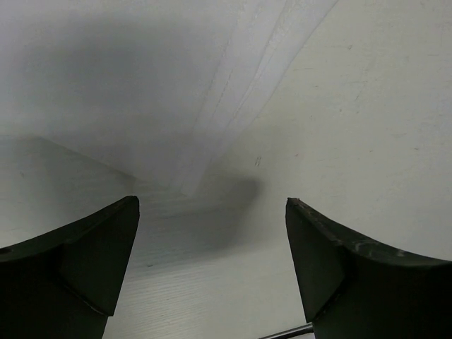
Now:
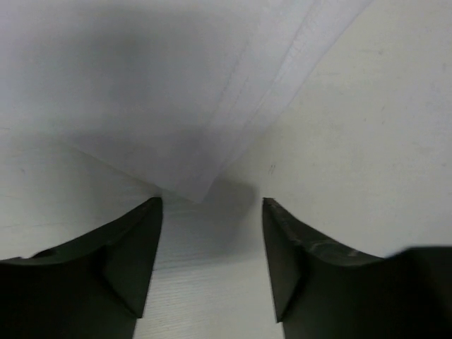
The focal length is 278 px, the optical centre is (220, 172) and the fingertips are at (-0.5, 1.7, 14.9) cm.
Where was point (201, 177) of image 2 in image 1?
[191, 173]
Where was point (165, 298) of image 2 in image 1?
[165, 292]
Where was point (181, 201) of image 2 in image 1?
[173, 196]
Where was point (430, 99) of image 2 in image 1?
[398, 88]
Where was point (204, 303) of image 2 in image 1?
[203, 295]
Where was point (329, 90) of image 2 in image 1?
[305, 84]
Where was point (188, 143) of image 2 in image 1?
[177, 140]
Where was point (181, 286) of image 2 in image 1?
[179, 280]
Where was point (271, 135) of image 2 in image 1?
[254, 128]
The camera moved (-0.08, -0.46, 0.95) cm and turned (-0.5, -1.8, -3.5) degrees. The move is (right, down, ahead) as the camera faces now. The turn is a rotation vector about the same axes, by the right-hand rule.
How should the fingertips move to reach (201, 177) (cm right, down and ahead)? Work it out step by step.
Same point in image 1: (191, 173)
Lens distortion: small
Without the rotation = (191, 173) rotated by (0.5, 1.8, 3.5) degrees = (200, 169)
Shift in y = 169 - 177 = -8 px, too small to triangulate
Depth by eye: about 14.7 cm
Right of the camera = (x - centre x) * depth / focal length = (201 - 220) * 14.7 / 278 = -1.0 cm
Down from the camera = (y - centre y) * depth / focal length = (177 - 172) * 14.7 / 278 = 0.3 cm
Offset = (right, down, depth) - fingertips = (-1.0, 0.3, 14.7) - (-0.5, 1.7, 14.9) = (-0.5, -1.4, -0.2) cm
Between the fingers? maybe
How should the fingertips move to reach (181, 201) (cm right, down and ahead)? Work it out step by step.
Same point in image 1: (173, 196)
Lens distortion: small
Without the rotation = (173, 196) rotated by (0.5, 1.8, 3.5) degrees = (181, 191)
Shift in y = 191 - 201 = -10 px
Pixels from centre = 191 - 172 = 19 px
Depth = (focal length * move down - pixels from centre * move ahead) / shift = (278 * (-0.46) - 19 * 0.95) / (-10) = (-127.88 - 18.05) / (-10) = -145.93 / (-10) = 14.6 cm
Right of the camera = (x - centre x) * depth / focal length = (181 - 220) * 14.6 / 278 = -2.0 cm
Down from the camera = (y - centre y) * depth / focal length = (201 - 172) * 14.6 / 278 = 1.5 cm
Offset = (right, down, depth) - fingertips = (-2.0, 1.5, 14.6) - (-0.5, 1.7, 14.9) = (-1.5, -0.2, -0.3) cm
Between the fingers? yes
